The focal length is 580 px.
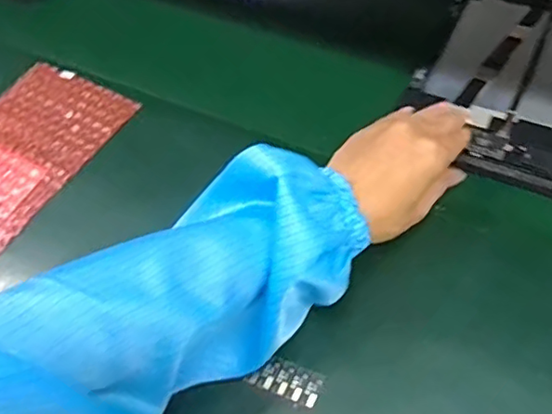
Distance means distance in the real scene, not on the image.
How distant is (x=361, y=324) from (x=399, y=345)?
29mm

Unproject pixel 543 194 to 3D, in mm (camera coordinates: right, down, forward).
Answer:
(193, -9, 397)

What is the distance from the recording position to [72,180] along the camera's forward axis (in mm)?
496

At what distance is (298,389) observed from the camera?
36.8 centimetres

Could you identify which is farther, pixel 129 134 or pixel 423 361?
pixel 129 134

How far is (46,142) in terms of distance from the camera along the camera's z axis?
51.7cm

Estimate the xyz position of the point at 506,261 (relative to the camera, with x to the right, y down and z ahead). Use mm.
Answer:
(159, 38, 382)

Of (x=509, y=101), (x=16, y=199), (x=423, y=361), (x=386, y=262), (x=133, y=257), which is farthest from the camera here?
(x=16, y=199)

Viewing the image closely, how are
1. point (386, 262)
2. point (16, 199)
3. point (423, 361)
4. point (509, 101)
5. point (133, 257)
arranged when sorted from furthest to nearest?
point (16, 199) > point (509, 101) > point (386, 262) > point (423, 361) > point (133, 257)

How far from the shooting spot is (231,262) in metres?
0.327

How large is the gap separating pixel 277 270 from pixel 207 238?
42 mm

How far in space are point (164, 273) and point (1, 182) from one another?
0.253 metres

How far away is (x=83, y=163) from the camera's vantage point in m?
0.504

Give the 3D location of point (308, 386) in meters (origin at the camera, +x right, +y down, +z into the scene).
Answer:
(0.021, 0.113, 0.368)

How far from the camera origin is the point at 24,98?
550 millimetres

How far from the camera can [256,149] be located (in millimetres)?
348

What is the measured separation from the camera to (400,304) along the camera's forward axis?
0.382m

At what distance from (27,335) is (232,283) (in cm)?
9.9

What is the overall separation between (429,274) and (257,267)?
0.128 meters

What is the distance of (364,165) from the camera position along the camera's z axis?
0.371 metres

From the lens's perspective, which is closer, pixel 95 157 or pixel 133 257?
pixel 133 257

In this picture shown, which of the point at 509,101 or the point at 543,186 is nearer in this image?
the point at 543,186

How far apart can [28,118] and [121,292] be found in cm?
29.6
